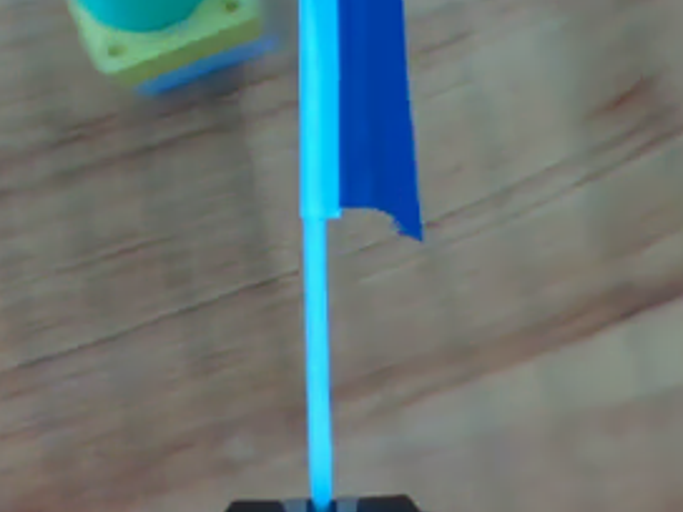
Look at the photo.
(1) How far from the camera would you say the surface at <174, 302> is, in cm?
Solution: 54.1 cm.
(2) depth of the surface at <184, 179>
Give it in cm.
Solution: 54.1 cm.
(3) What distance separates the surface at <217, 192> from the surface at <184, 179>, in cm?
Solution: 1.7 cm.
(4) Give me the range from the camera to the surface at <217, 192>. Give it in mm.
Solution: 540 mm.
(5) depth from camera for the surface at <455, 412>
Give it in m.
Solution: 0.534 m.
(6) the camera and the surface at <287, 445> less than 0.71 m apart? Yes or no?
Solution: Yes.
